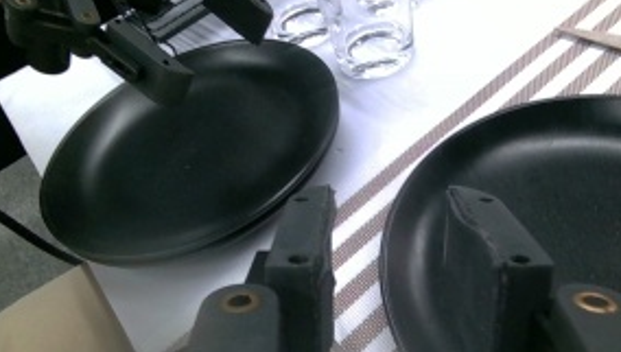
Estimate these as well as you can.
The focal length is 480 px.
What's the depth of point 350,278 in this frame? -> Approximately 259 mm.
How much distance separates the camera from point 298,38? -> Approximately 440 mm.
What distance separates point 434,62 from the camera? -> Approximately 369 mm.
hey which is further back, point 53,329 or point 121,202 -> Point 53,329.
